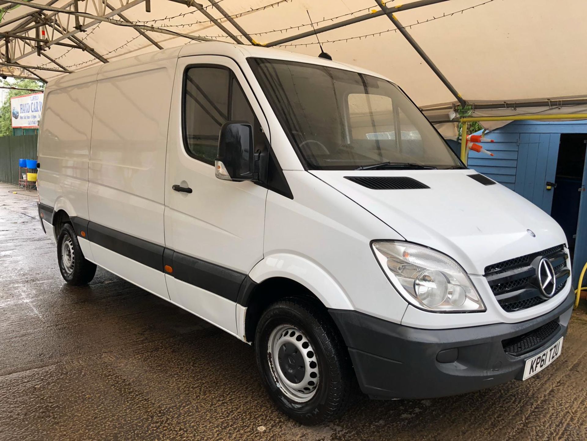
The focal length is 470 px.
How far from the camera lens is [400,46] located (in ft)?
20.5

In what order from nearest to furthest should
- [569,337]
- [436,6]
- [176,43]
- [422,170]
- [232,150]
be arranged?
[232,150] < [422,170] < [569,337] < [436,6] < [176,43]

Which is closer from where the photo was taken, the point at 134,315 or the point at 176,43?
the point at 134,315

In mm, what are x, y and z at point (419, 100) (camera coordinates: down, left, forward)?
(-1787, -1874, 6969)

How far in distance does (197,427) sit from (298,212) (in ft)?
4.59

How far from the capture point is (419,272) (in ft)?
7.13

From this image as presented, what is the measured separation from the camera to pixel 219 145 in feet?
8.47

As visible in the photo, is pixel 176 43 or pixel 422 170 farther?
pixel 176 43

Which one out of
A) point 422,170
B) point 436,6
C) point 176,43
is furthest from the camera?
point 176,43

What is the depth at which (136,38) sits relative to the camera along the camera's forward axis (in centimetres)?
980

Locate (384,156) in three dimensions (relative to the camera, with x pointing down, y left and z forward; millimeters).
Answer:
(-415, -588, 3027)

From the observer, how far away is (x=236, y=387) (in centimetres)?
320

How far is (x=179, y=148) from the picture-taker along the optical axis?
329cm

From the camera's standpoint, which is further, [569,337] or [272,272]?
[569,337]

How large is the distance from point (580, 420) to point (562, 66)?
396cm

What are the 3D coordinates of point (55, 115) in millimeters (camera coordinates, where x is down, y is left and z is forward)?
(-1188, 2696, 5281)

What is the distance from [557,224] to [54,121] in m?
5.09

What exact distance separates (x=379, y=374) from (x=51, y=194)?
452 cm

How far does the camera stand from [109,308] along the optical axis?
15.4ft

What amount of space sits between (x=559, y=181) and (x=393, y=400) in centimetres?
619

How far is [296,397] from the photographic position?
2.77 meters

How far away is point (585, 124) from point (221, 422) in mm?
6648

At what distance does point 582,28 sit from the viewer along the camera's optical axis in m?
4.68
